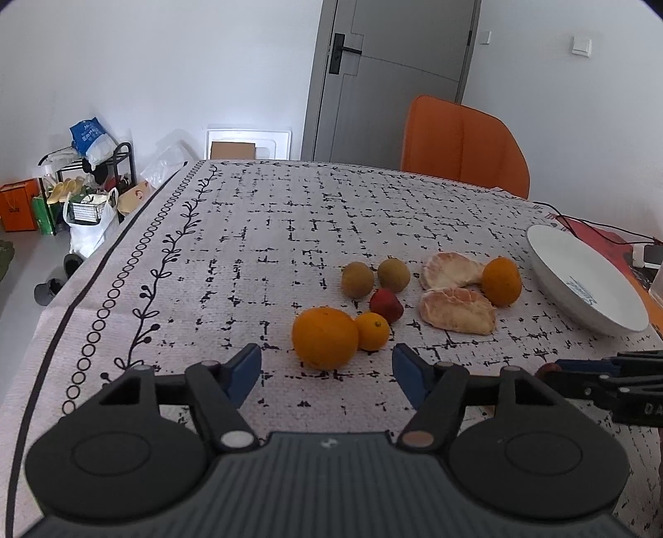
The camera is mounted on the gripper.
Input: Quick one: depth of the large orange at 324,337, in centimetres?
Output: approximately 16.2 cm
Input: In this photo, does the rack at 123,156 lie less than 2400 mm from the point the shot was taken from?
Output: yep
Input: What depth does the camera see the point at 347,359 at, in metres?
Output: approximately 0.169 m
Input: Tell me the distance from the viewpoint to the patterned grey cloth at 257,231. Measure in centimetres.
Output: approximately 28.1 cm
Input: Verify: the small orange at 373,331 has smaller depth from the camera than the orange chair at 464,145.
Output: yep
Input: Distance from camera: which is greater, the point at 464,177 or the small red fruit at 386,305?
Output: the point at 464,177
